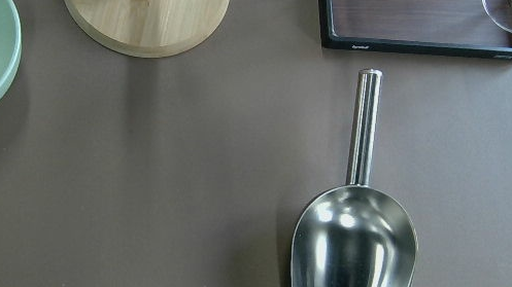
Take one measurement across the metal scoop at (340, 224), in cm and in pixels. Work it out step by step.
Physical span ≈ 8.7 cm
Endpoints: (297, 221), (412, 229)
Span in the image = √((412 - 297)² + (229 - 221)²) = 115 px
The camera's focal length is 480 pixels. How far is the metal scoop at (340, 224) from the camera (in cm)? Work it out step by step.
Depth = focal length · physical span / span in the image = 480 · 8.7 / 115 = 36.3 cm
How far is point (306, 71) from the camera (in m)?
0.432
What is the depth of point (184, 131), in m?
0.400
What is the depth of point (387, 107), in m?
0.434
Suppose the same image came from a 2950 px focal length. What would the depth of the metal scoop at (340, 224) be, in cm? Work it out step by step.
Depth = focal length · physical span / span in the image = 2950 · 8.7 / 115 = 223.2 cm
